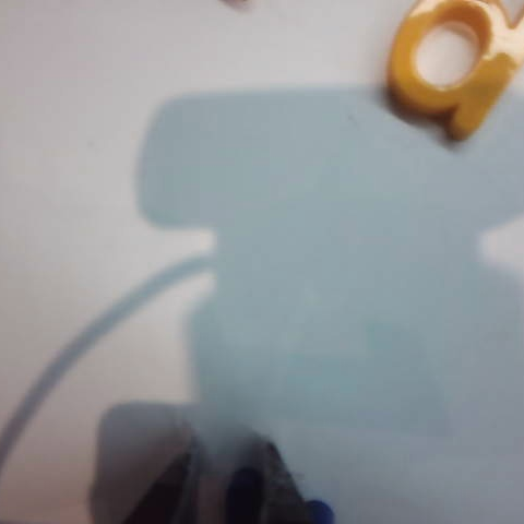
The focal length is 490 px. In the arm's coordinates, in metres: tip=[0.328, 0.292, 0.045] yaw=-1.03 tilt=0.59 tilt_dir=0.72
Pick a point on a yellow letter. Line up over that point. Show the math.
Yellow letter: at (505, 43)
Going straight down, the gripper lands at: (237, 440)
Offset right in the image ≈ 0.050 m
Offset up in the image ≈ 0.078 m
Image right, in the arm's axes = (cos(yaw), sin(yaw)) = (cos(-1.03), sin(-1.03)) = (0.515, -0.857)
Image up, in the arm's axes = (-sin(yaw), cos(yaw)) = (0.857, 0.515)
Move = offset right × image right + offset up × image up = 0.050 × (0.515, -0.857) + 0.078 × (0.857, 0.515) = (0.093, -0.003) m
New position = tip + move = (0.328, 0.292) + (0.093, -0.003) = (0.421, 0.289) m
Distance to move = √(0.093² + (-0.003)²) = 0.093 m
Lined up before the move (within 0.02 m)? 0.093 ≥ 0.02, so no
